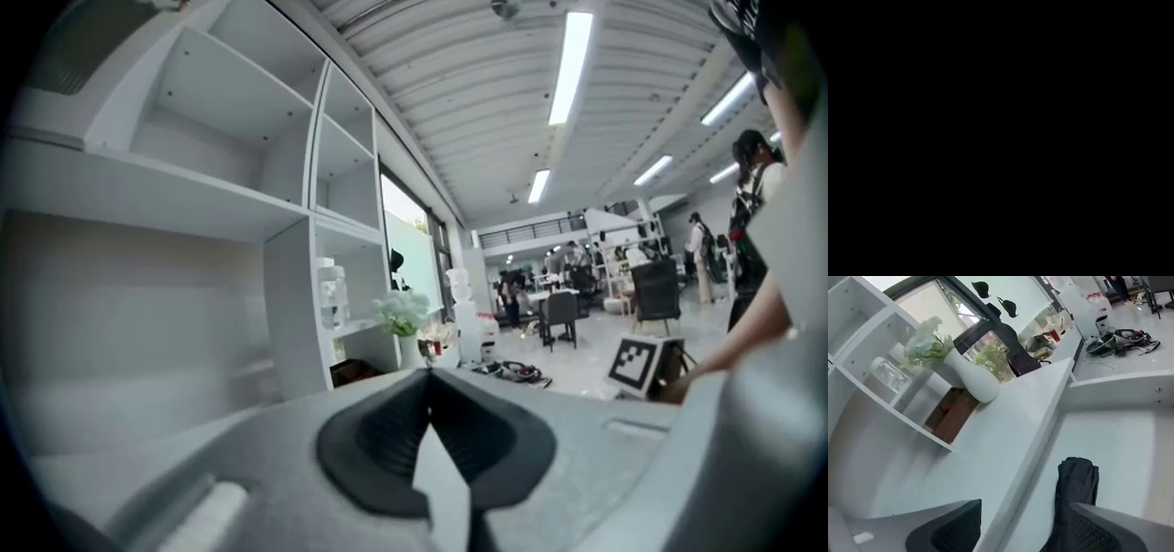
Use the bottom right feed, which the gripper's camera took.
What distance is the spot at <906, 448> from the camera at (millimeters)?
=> Approximately 639 millimeters.
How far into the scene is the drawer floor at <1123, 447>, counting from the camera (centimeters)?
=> Approximately 17.7 centimeters.
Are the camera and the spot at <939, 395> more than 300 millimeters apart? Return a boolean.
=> True
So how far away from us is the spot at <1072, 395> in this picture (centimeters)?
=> Approximately 29.2 centimeters.
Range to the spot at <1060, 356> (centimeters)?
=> Approximately 142.2 centimeters.
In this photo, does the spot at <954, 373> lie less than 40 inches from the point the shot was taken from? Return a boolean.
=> True
